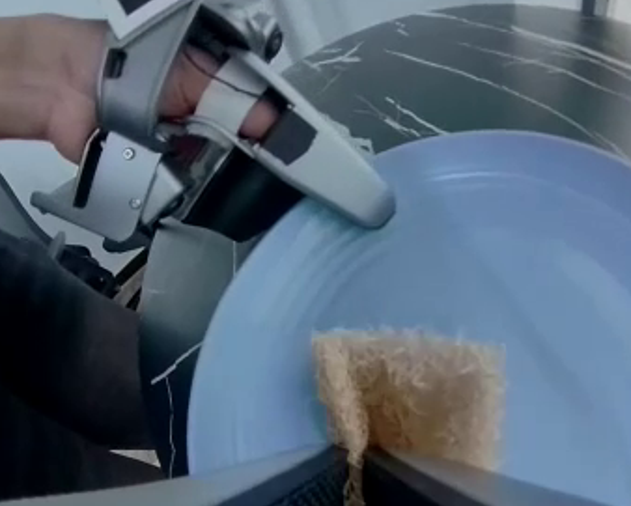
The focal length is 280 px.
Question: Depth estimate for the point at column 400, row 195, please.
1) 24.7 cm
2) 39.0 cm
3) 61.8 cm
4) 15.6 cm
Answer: 4)

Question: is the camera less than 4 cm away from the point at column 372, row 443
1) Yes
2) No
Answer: 2)

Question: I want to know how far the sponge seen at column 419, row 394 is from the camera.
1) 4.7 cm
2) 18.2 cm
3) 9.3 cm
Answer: 3)

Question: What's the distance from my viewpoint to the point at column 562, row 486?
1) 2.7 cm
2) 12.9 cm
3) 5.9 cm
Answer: 3)

